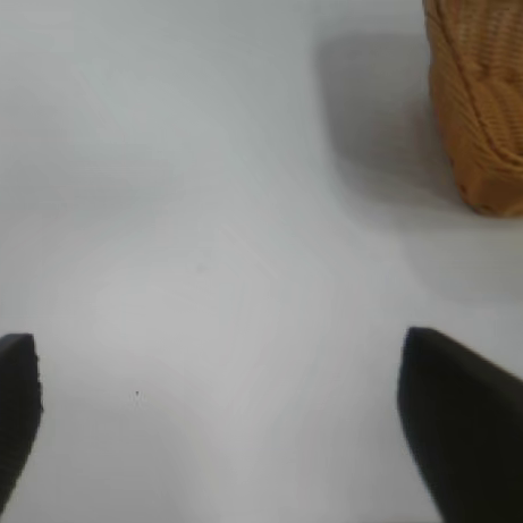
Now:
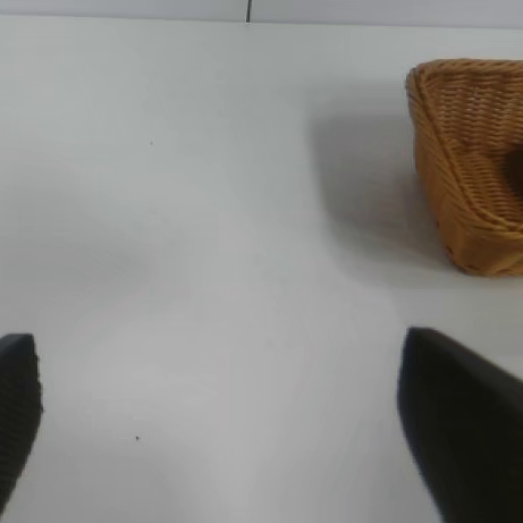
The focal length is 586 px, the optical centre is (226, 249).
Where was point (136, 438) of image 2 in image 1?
[136, 393]
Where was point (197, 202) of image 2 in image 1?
[193, 138]
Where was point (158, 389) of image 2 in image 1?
[154, 343]
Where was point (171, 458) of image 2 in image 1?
[170, 415]
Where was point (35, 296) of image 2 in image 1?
[22, 245]
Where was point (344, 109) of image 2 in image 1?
[352, 28]
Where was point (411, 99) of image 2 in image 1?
[428, 17]
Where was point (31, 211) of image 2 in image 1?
[13, 151]
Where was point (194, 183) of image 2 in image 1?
[189, 116]
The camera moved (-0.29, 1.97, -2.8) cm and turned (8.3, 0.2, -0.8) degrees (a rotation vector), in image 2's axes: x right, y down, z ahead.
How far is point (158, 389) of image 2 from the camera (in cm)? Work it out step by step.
Match in image 1: (154, 343)
Lens distortion: small
Corrected for the turn = (154, 343) rotated by (-8.3, -0.2, 0.8) degrees = (147, 432)
Parallax in y = 432 - 389 = 43 px
Pixels from centre = 432 - 249 = 183 px
Depth = (focal length × move down - pixels from centre × move ahead) / parallax = (586 × 1.97 - 183 × (-2.8)) / 43 = (1154.42 - (-512.4)) / 43 = 1666.82 / 43 = 38.8 cm
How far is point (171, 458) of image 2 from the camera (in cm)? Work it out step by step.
Match in image 1: (170, 415)
Lens distortion: small
Corrected for the turn = (170, 415) rotated by (-8.3, -0.2, 0.8) degrees = (162, 511)
Parallax in y = 511 - 458 = 53 px
Pixels from centre = 511 - 249 = 262 px
Depth = (focal length × move down - pixels from centre × move ahead) / parallax = (586 × 1.97 - 262 × (-2.8)) / 53 = (1154.42 - (-733.6)) / 53 = 1888.02 / 53 = 35.6 cm
